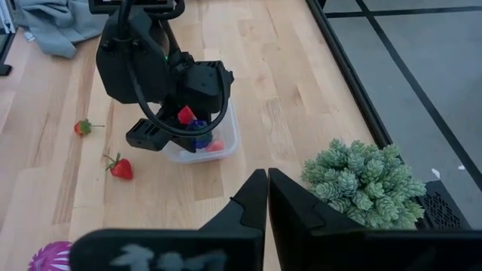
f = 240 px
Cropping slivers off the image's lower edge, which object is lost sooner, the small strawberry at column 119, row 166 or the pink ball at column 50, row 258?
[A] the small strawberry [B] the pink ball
[B]
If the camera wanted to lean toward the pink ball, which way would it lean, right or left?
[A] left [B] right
[A]
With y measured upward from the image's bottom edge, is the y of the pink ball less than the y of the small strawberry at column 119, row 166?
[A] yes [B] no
[A]
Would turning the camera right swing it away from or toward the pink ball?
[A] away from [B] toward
[A]
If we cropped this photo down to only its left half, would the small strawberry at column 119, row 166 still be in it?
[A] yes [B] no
[A]
